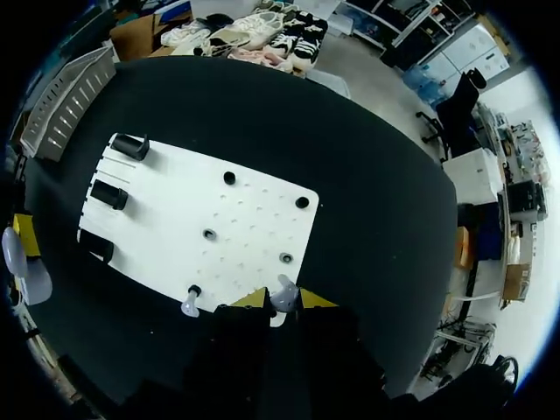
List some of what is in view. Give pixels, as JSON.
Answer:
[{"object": "white earbud", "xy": [282, 304]}]

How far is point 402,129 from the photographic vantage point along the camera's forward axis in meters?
1.36

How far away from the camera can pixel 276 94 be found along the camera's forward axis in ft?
0.72

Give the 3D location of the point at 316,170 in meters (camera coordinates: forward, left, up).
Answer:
(0.218, -0.040, 0.061)

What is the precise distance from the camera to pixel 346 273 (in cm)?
21.3

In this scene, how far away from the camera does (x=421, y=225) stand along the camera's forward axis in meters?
0.26

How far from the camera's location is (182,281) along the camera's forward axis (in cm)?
16.3

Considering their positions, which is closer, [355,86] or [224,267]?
[224,267]

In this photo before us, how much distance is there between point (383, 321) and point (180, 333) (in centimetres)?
28.0

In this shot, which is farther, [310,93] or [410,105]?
[410,105]

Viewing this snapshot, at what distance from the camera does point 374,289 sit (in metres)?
0.22

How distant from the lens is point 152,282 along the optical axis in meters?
0.15

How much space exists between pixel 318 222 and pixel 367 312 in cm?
14.9

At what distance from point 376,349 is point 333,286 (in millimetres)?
156

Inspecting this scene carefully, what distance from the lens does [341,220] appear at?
0.22 meters

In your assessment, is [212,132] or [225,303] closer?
[225,303]

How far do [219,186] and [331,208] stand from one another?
13.1cm

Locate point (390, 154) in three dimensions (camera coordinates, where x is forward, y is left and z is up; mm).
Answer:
(255, -177, 108)
